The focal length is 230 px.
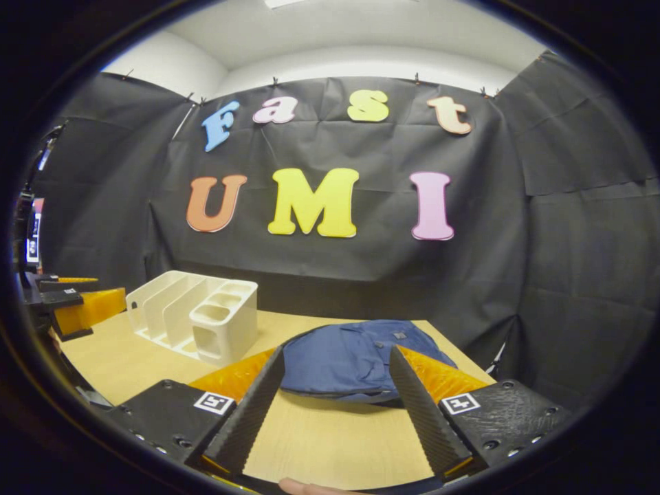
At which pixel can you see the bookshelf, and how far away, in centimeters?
[196,320], 37.8 centimeters

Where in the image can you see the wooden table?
(324, 440)

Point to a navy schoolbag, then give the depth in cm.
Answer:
[357, 361], 33.3 cm

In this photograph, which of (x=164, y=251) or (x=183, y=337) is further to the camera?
(x=164, y=251)

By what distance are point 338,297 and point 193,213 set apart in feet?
2.670

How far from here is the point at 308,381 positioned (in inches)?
11.93

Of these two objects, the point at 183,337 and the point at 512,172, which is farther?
the point at 512,172

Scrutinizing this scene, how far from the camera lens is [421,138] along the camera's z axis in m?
0.835

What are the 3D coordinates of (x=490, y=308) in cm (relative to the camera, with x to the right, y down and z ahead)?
(65.8, 26.3, 72.2)

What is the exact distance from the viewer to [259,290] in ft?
2.896

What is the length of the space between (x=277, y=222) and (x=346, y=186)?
12.38 inches

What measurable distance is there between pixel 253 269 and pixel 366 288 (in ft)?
1.508

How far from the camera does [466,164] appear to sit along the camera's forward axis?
752 millimetres

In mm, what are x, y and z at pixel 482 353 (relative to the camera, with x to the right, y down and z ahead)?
(673, 505, 719)

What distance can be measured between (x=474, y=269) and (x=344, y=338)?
65.3cm

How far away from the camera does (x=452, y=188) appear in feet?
2.504

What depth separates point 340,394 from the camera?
26.6 cm

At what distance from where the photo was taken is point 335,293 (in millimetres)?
842

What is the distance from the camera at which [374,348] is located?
37.0 cm

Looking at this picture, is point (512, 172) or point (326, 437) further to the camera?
point (512, 172)
